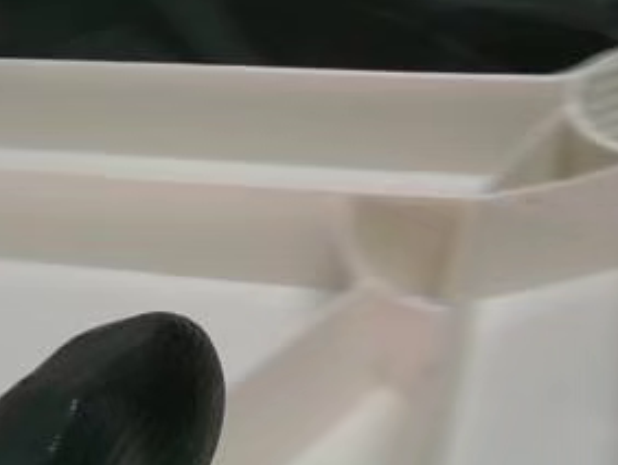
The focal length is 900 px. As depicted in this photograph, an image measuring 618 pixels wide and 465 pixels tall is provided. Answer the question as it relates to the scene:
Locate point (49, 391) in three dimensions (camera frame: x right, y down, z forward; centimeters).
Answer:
(-2.2, 1.3, 7.6)

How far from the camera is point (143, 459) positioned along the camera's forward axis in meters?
0.078

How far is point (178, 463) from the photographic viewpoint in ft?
0.286

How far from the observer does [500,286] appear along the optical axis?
227mm

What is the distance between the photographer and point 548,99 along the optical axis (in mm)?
231

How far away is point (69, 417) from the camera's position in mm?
72

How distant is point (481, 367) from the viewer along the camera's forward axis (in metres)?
0.210

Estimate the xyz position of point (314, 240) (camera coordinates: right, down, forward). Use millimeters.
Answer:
(2, 2, 238)

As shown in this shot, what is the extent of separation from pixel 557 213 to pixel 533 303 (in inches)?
0.95

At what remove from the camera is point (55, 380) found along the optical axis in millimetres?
78

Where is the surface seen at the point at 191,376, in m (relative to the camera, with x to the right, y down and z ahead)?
(-0.012, 0.015, 0.093)

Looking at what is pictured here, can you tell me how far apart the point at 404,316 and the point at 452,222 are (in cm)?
2.7

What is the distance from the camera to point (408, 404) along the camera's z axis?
20.6cm

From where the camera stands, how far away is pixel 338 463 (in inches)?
7.88

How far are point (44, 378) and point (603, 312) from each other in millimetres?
167
